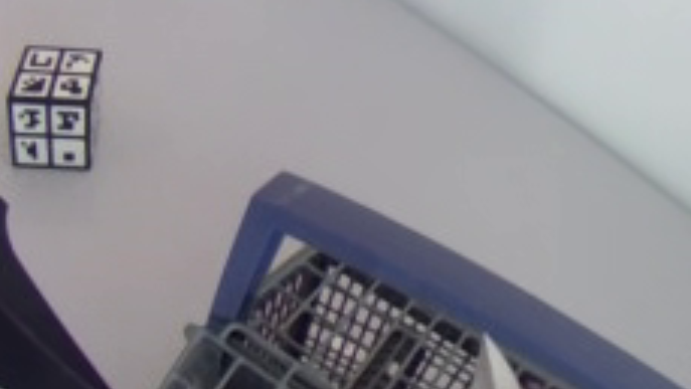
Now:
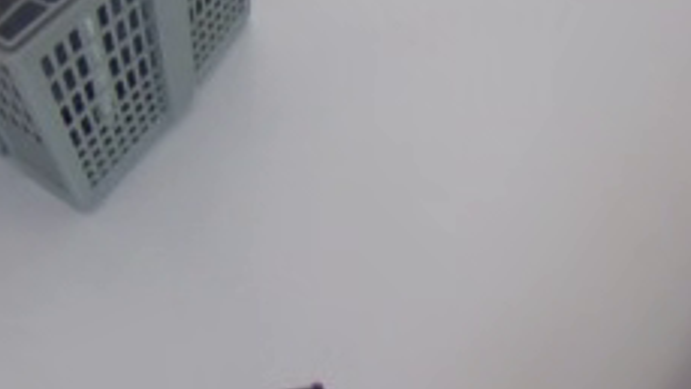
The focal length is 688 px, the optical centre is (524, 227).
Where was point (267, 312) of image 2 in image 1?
out of view
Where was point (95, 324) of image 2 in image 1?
out of view
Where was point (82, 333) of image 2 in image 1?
out of view
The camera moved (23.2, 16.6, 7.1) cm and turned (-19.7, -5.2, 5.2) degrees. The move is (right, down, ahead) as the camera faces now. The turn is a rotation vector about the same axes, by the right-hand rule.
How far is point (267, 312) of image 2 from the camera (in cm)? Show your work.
Match in image 1: out of view, so can't triangulate
Depth by eye ≈ 27.8 cm
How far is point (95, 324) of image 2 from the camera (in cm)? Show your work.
Match in image 1: out of view, so can't triangulate
Depth by eye ≈ 25.0 cm
